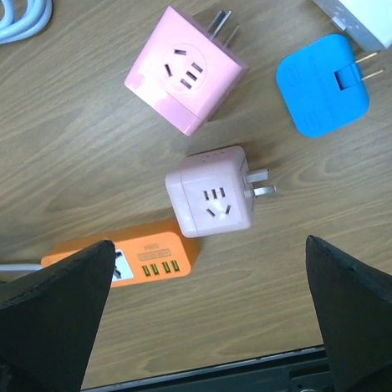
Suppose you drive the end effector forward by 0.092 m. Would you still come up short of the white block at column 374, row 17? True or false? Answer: true
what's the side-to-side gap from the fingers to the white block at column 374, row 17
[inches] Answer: Looks like 3.6 in right.
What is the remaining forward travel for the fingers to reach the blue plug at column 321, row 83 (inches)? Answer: 5.5 in in the pointing direction.
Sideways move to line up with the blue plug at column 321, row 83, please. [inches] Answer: My estimate is 3.1 in right.
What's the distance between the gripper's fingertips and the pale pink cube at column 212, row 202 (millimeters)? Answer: Looks like 99 mm.
